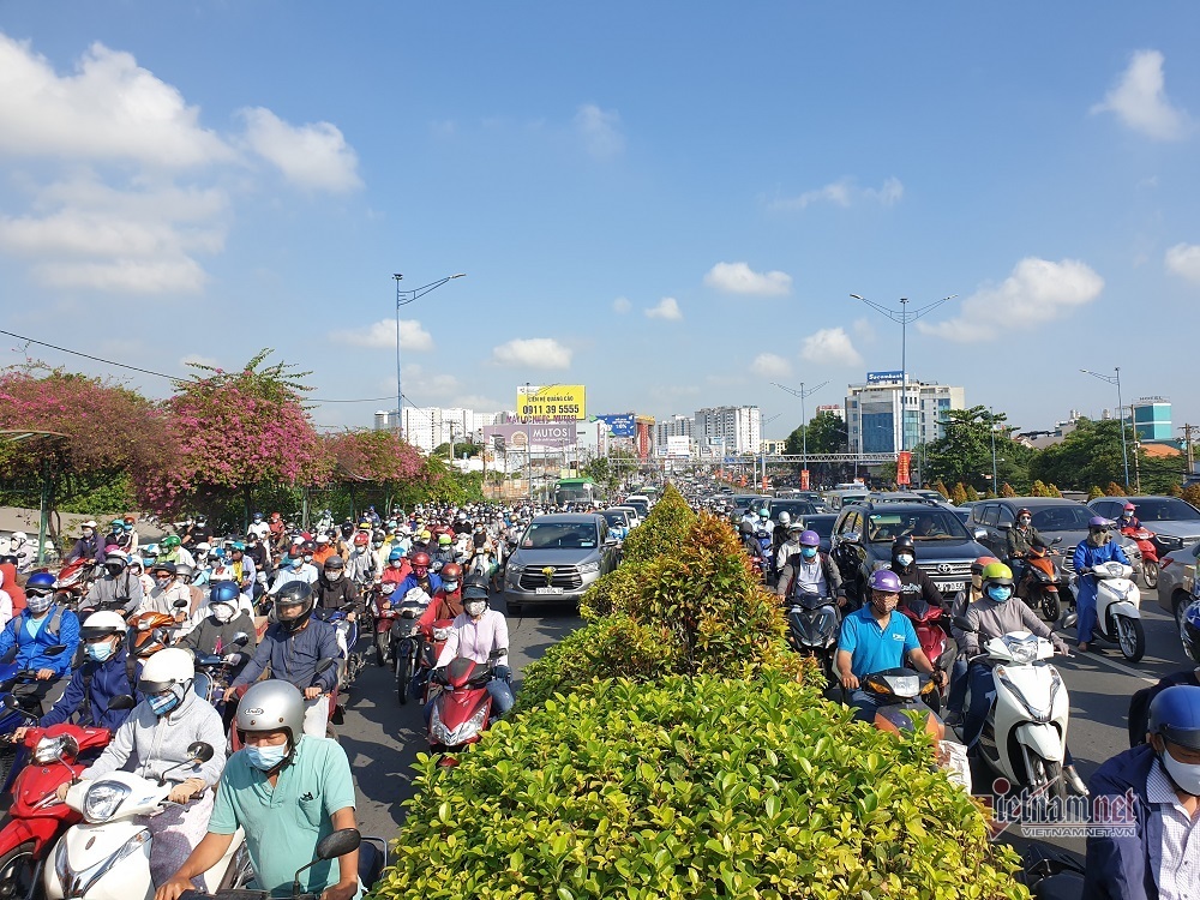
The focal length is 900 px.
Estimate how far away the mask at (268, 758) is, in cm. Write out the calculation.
Opposite edges: (246, 754), (288, 754)
Actual span ≈ 15.9 cm
Span in pixels = 288 − 246 = 42 px
Distance from the camera = focal length × actual span ÷ span in pixels = 900 × 15.9 ÷ 42 = 340.7 cm
